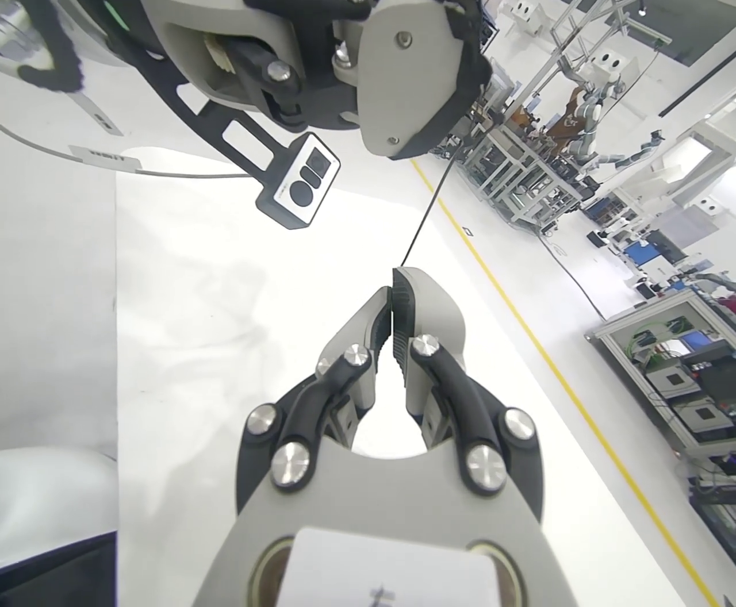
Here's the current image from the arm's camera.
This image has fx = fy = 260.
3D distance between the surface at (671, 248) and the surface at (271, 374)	712.7 centimetres
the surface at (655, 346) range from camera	245.2 centimetres
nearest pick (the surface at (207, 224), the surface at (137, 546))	the surface at (137, 546)
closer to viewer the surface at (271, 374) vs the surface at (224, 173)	the surface at (271, 374)
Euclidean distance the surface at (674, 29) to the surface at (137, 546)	687.9 centimetres
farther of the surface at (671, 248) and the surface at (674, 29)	the surface at (671, 248)
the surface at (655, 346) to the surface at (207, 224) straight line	355.5 centimetres
